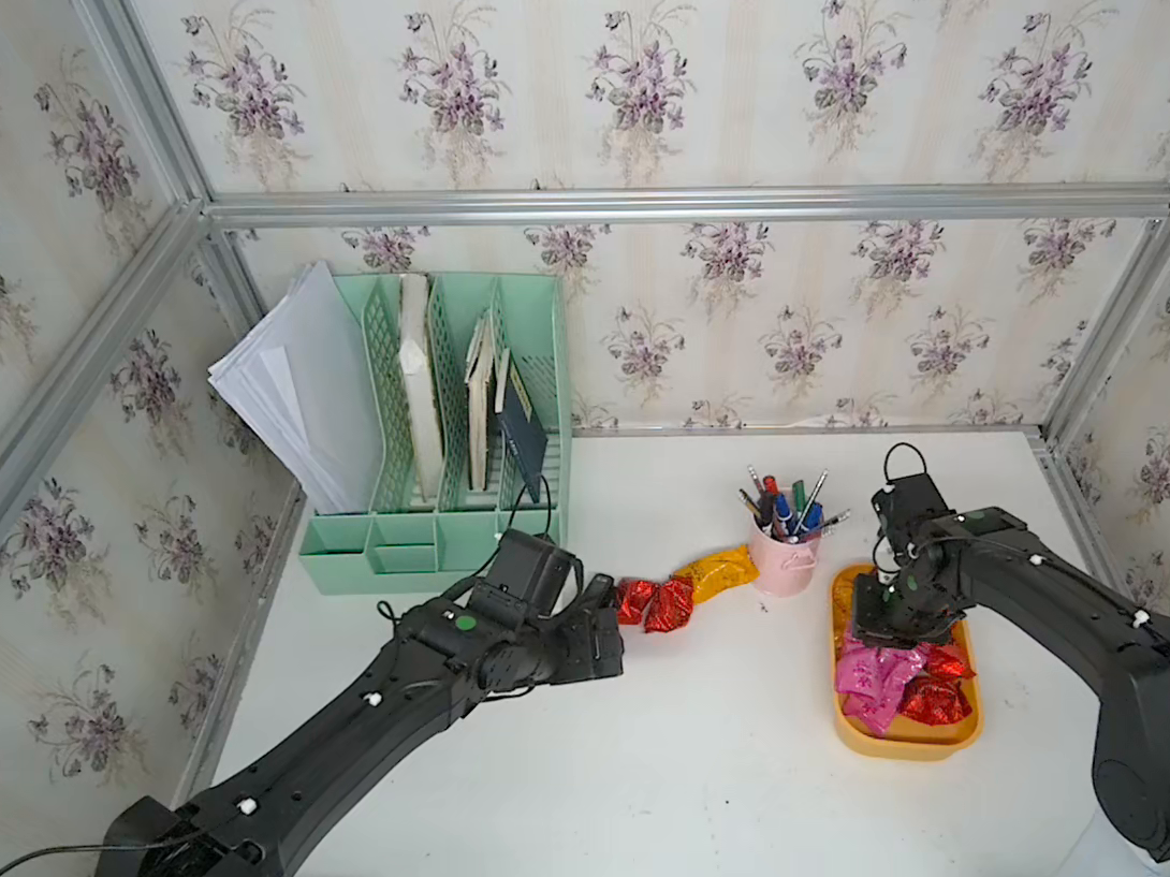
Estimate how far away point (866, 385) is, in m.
1.235
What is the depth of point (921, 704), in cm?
90.0
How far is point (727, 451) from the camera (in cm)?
128.6
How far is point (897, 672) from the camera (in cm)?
91.0
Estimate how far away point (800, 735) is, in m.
0.919
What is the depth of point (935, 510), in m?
0.761
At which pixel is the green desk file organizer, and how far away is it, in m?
(467, 384), 0.999 m
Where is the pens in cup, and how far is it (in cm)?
(796, 517), 101.4 cm
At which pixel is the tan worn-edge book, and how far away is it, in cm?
(478, 376), 100.1 cm
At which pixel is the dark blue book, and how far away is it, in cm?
(520, 420), 112.7 cm
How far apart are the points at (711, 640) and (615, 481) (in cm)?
29.0
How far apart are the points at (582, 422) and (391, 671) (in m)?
0.778
